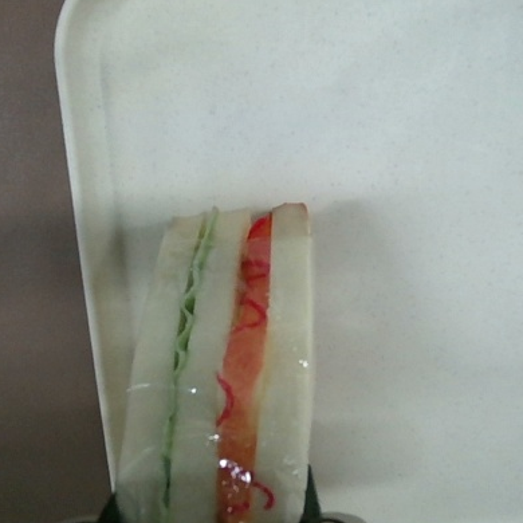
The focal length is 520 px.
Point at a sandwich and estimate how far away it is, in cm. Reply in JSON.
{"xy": [211, 482], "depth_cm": 12.4}
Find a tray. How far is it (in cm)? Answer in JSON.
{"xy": [491, 126], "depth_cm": 17.9}
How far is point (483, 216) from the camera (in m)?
0.186
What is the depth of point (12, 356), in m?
0.209
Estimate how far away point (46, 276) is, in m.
0.201
